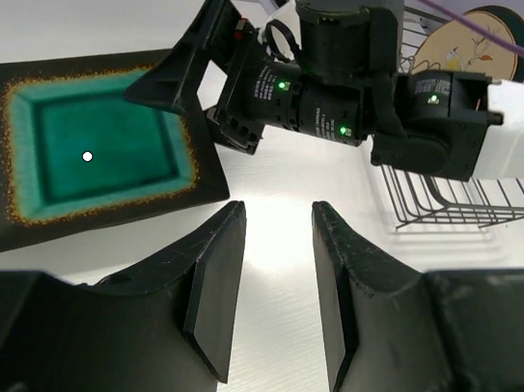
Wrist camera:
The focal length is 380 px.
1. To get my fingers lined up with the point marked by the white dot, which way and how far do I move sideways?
19.0 centimetres left
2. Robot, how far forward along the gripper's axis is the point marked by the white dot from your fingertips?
15.3 centimetres
